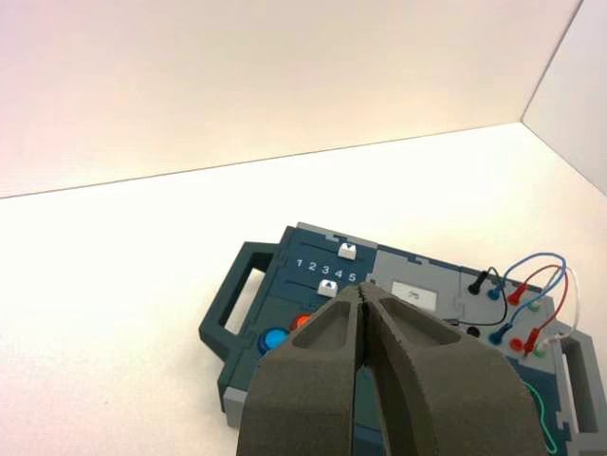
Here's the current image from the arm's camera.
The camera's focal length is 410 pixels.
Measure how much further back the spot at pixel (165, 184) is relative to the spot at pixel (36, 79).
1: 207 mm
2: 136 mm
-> 2: 136 mm
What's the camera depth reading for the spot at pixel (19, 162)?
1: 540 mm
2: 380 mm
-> 1: 540 mm
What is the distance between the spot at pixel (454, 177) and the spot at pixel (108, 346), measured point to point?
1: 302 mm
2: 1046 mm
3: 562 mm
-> 3: 562 mm
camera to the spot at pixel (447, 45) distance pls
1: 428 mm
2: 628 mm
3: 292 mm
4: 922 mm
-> 2: 628 mm
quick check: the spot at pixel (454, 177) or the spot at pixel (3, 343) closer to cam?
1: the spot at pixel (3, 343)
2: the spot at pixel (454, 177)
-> 1: the spot at pixel (3, 343)
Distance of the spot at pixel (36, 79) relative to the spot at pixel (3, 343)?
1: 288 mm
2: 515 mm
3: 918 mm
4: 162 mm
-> 1: 288 mm
